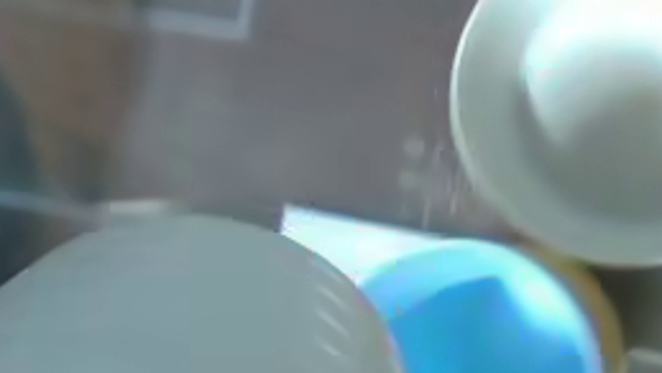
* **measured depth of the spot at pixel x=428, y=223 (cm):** 36.8
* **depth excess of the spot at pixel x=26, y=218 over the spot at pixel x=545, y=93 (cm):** 13.8
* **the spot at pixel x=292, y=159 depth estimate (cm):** 39.8
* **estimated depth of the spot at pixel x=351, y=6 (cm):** 38.9
